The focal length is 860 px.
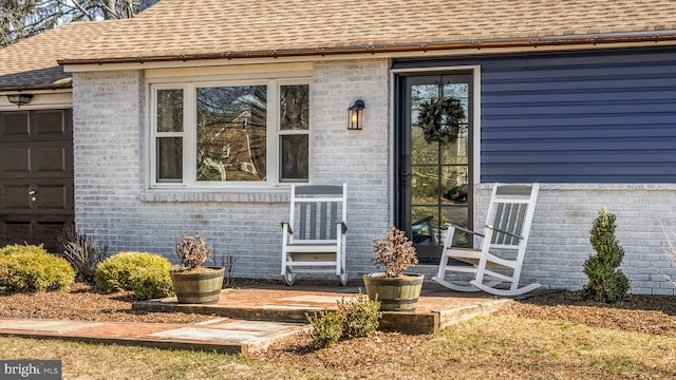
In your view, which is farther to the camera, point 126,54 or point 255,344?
point 126,54

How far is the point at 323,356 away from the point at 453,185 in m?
4.32

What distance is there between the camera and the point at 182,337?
6746 millimetres

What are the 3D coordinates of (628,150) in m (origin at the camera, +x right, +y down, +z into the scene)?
(3.14, -0.43, 9.31)

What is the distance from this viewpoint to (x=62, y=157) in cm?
1239

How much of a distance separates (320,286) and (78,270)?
10.2ft

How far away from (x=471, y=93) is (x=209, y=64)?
323 centimetres

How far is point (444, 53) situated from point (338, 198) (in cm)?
206

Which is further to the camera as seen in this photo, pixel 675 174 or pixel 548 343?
pixel 675 174

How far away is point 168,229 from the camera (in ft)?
36.4

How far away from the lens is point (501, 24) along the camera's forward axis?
995 cm

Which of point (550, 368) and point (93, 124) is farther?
point (93, 124)

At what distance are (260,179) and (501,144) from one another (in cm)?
312

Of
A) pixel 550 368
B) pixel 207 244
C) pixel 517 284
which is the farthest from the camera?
pixel 207 244

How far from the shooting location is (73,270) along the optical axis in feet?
33.6

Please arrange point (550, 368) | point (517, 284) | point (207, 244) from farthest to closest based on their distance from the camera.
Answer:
point (207, 244) > point (517, 284) > point (550, 368)

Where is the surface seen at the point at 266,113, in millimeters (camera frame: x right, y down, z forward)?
(-900, -967, 10906)

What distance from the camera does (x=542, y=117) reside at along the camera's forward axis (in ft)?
31.5

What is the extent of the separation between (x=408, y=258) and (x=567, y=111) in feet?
11.1

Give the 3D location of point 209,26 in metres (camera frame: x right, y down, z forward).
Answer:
(-1.75, -2.22, 11.76)

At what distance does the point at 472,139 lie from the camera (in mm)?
9953

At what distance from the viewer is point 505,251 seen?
9586 mm

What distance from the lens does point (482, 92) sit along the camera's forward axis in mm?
9812
